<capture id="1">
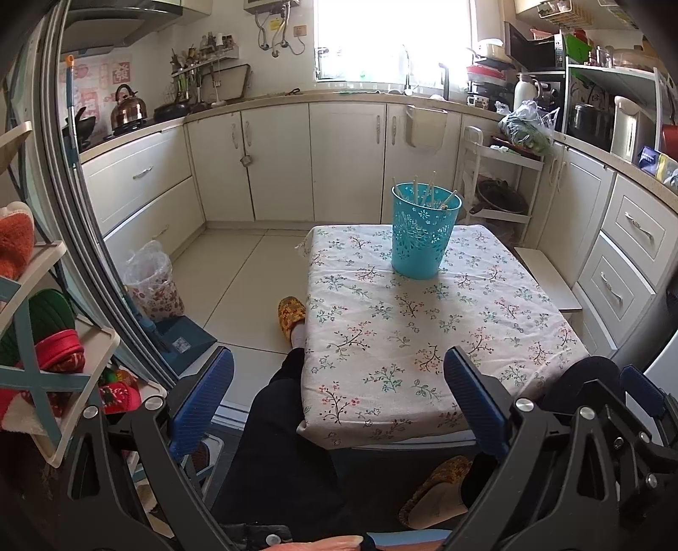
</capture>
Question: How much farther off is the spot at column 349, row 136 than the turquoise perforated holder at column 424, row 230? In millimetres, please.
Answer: 708 mm

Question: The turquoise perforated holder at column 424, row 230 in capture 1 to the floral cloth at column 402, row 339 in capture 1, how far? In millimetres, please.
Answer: 184 mm

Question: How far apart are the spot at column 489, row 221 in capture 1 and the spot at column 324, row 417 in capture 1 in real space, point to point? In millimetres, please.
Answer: 1184 mm

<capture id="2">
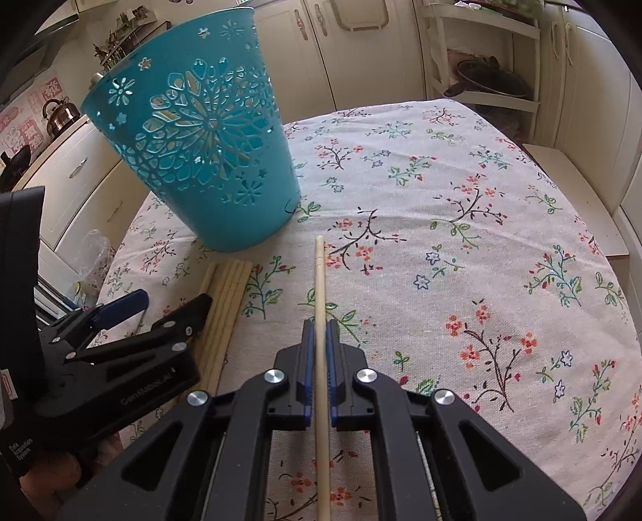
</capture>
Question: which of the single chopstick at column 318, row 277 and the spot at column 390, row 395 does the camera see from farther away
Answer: the single chopstick at column 318, row 277

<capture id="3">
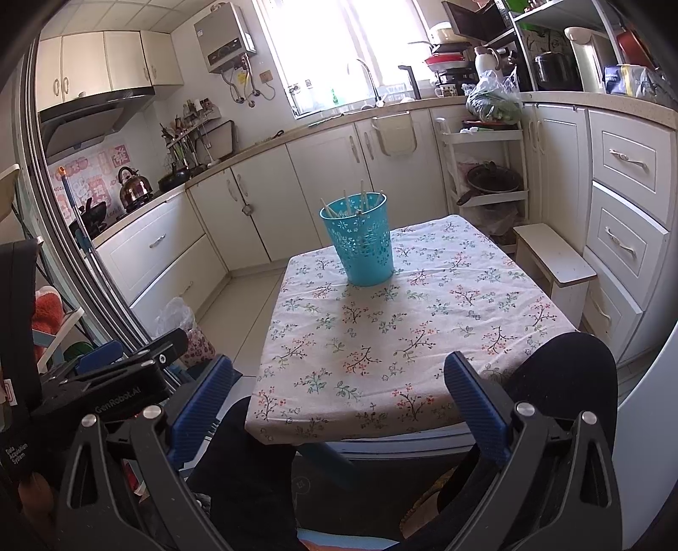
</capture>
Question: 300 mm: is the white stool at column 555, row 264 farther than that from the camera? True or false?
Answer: true

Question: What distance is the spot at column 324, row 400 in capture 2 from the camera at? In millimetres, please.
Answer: 100 mm

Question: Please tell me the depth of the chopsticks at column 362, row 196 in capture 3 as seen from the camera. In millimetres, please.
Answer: 520 mm

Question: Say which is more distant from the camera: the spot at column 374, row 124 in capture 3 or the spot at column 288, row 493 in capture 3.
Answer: the spot at column 374, row 124 in capture 3

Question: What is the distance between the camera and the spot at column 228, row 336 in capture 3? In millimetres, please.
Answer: 1252 mm

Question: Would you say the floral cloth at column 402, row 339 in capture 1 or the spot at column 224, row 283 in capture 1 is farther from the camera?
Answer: the spot at column 224, row 283 in capture 1

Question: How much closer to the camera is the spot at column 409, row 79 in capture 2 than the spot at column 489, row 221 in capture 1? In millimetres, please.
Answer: 412 mm

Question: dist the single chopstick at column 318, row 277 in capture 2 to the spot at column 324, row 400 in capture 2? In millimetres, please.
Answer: 71 mm

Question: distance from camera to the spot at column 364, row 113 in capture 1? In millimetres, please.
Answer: 1050 mm

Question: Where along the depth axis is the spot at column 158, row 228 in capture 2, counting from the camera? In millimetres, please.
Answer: 241 mm

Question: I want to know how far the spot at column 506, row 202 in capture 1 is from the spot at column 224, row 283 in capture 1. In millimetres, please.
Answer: 1403 mm

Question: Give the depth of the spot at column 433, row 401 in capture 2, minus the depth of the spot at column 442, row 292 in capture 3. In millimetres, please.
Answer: -375 mm

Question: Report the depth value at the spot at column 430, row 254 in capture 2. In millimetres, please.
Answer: 140 mm

